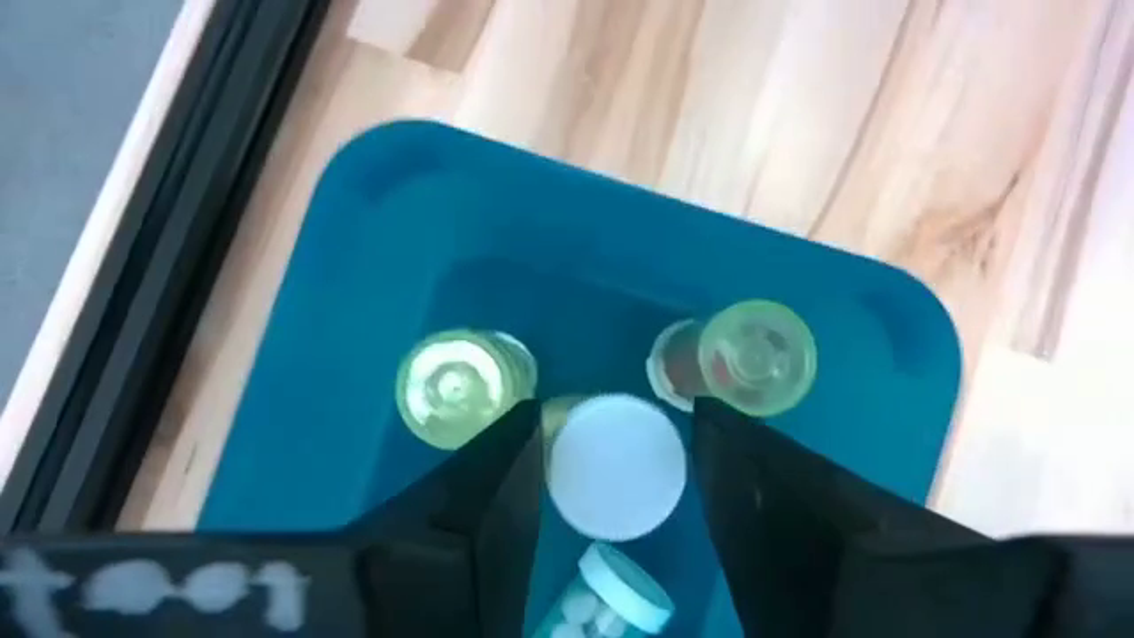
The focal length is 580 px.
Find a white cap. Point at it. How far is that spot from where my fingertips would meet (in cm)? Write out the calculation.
Where the fingertips would meet: pixel (624, 426), depth ≈ 11.0 cm
White cap: pixel (615, 463), depth ≈ 10.2 cm
Ahead = object depth - fingertip depth = 10.2 - 11.0 = -0.8 cm
Right of the fingertips ≈ -0.2 cm
Down from the fingertips ≈ 0.5 cm
Distance = √(ahead² + right² + down²) = √((-0.8)² + (-0.2)² + 0.5²) = 1.0 cm
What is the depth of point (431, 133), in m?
0.12
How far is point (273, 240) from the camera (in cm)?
17.9
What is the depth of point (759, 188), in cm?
18.0
